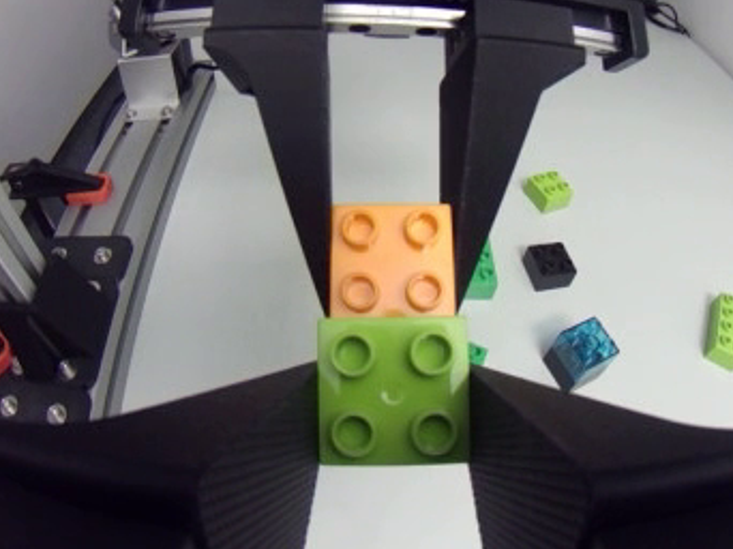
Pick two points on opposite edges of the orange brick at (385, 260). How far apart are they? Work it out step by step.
Actual size ≈ 3.0 cm
Endpoints: (331, 260), (453, 260)
Size in the image = 453 − 331 = 122 px
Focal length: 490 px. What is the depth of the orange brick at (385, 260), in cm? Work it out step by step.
Distance = focal length × actual size ÷ size in the image = 490 × 3.0 ÷ 122 = 12.0 cm
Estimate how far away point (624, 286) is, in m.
0.377
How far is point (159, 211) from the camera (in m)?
0.362
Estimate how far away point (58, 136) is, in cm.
144.0
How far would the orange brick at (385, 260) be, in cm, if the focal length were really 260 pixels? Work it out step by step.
Distance = focal length × actual size ÷ size in the image = 260 × 3.0 ÷ 122 = 6.4 cm
